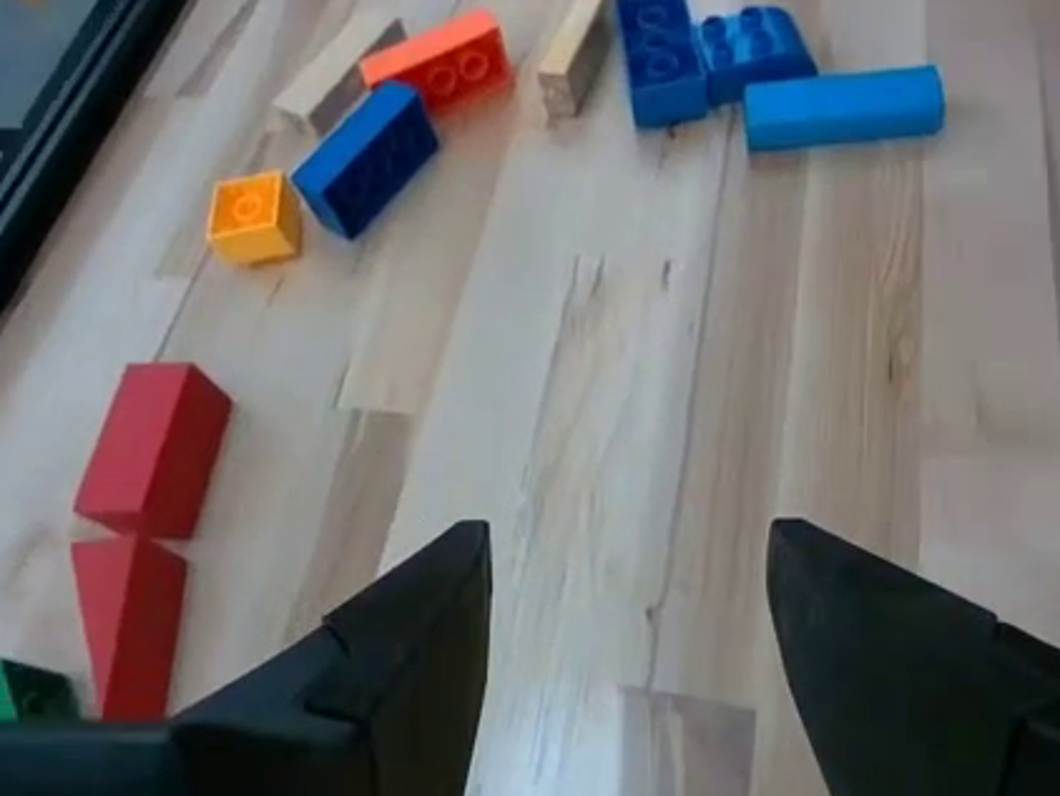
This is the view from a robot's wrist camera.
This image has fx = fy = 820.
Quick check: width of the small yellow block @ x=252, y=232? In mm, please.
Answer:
I'd say 38 mm.
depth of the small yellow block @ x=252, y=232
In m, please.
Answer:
It's roughly 0.345 m from the lens.
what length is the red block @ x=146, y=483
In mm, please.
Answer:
Somewhere around 63 mm.
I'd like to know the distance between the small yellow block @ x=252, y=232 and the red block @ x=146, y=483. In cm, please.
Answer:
About 12.0 cm apart.
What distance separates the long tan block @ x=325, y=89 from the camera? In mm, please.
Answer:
Around 389 mm.
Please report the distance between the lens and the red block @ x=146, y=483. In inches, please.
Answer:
I'd estimate 11.2 in.
